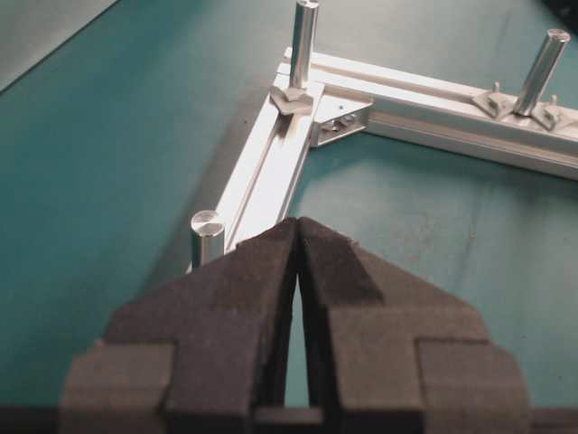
What's the 3D distance point (186,237) to point (13,390)? Reply in plain English.
Just about 69 mm.
I need to know: is point (90,220) nearer the camera than point (537,390) is? (Y/N)
N
Determine the distance from point (105,316) to point (390,234). Reply in plain English.
Around 225 mm.
Please identify which of point (494,122) and point (13,390) is nearest the camera. Reply in plain English.
Point (13,390).
Estimate depth: point (186,237). Reply in plain English.
150 mm from the camera.
Measure point (90,220) to point (494,122), straight line. Reply in plain English.
roughly 234 mm
What's the z-distance of point (105,316) from the camera? Reply in plain English.
Roughly 102 mm from the viewpoint.
